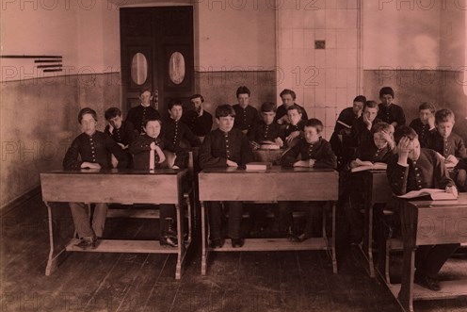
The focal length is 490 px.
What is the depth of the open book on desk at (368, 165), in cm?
385.8
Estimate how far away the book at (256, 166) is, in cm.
376.8
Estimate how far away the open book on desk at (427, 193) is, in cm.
310.5
